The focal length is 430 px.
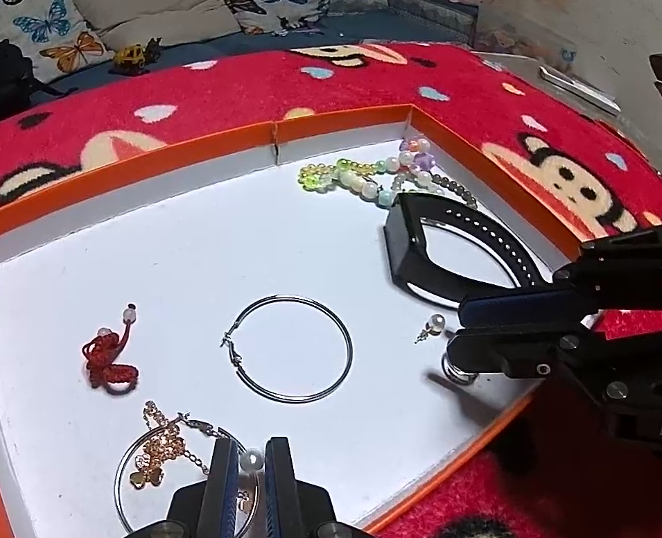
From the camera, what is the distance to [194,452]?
0.430 feet

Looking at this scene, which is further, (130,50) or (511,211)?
(130,50)

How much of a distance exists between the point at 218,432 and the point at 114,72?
138.7cm

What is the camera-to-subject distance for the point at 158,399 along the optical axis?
142 mm

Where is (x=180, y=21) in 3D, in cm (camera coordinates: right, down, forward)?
(-51.4, -97.6, 137.1)

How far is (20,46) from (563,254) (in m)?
1.59

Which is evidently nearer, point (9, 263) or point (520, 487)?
point (520, 487)

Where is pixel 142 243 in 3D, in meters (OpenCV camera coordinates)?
(-0.090, -0.015, 0.192)

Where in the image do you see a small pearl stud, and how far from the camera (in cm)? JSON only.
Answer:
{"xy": [250, 460], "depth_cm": 13.1}

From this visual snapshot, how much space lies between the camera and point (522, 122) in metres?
0.40

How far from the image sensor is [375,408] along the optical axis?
0.517 ft

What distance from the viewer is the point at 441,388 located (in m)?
0.17

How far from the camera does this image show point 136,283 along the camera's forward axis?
17.5 centimetres

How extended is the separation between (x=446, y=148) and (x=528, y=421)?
0.618 ft

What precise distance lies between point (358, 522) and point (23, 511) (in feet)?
0.38

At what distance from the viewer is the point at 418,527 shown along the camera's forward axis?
5.08 inches

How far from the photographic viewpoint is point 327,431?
147 mm

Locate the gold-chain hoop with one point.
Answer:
(155, 460)

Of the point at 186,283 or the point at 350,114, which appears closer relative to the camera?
the point at 186,283
